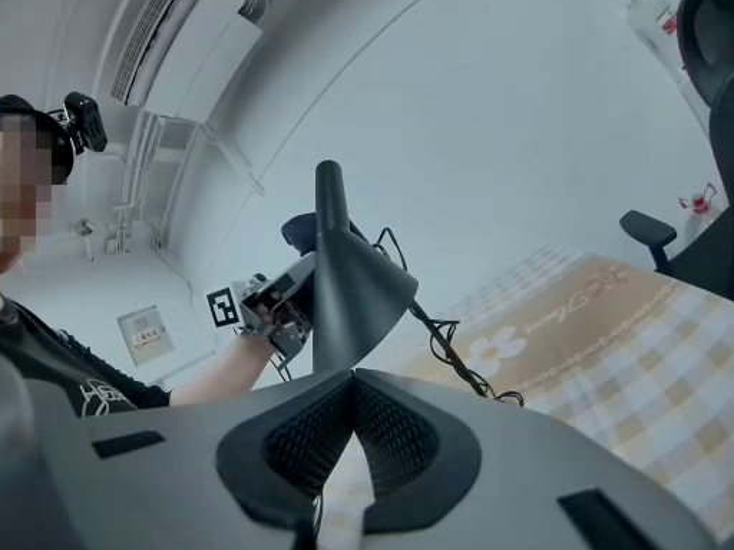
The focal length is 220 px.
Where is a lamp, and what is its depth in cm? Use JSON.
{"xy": [353, 282], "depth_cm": 20.3}
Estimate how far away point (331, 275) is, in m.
0.21
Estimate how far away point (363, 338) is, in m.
0.18
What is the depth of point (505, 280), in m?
0.76
